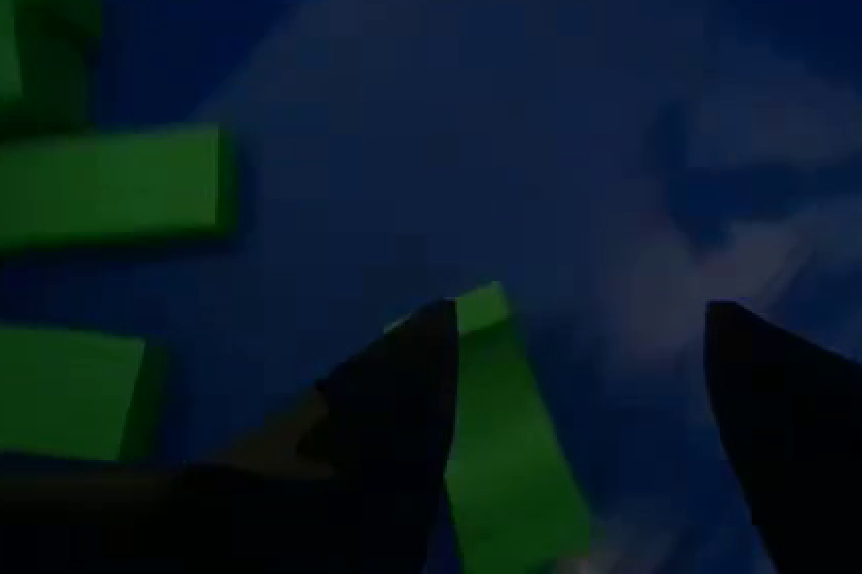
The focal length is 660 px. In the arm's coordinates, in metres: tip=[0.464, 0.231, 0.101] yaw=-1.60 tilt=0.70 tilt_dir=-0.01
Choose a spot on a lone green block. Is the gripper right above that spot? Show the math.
Lone green block: at (509, 450)
Going straight down, the gripper lands at: (573, 377)
Error right in the image ≈ -0.016 m
Error up in the image ≈ -0.018 m
Image right, in the arm's axes = (cos(yaw), sin(yaw)) = (cos(-1.60), sin(-1.60)) = (-0.029, -1.000)
Image up, in the arm's axes = (-sin(yaw), cos(yaw)) = (1.000, -0.029)
Move = error right * image right + error up * image up = -0.016 * (-0.029, -1.000) + (-0.018) * (1.000, -0.029) = (-0.018, 0.017) m
Target = tip + move = (0.464, 0.231) + (-0.018, 0.017) = (0.446, 0.248) m
Distance to move = sqrt((-0.018)^2 + 0.017^2) = 0.025 m
Lined up (within 0.02 m)? 0.025 >= 0.02, so no
